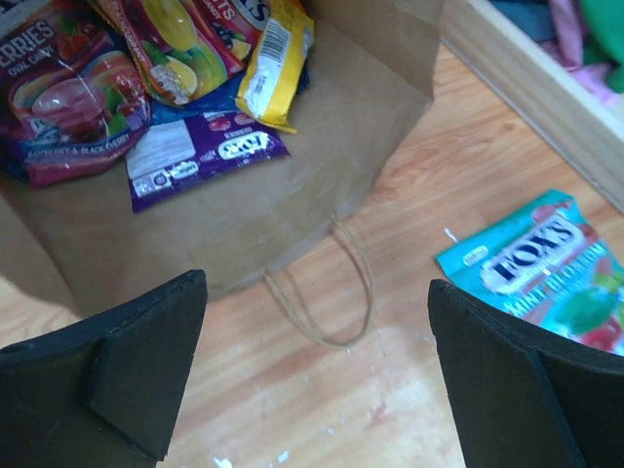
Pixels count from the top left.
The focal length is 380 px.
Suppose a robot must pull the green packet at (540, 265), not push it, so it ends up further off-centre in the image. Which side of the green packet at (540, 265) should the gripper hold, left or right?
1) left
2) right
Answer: 2) right
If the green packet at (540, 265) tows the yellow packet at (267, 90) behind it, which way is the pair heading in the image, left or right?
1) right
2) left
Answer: 1) right
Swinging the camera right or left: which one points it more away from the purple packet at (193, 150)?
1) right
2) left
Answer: 1) right
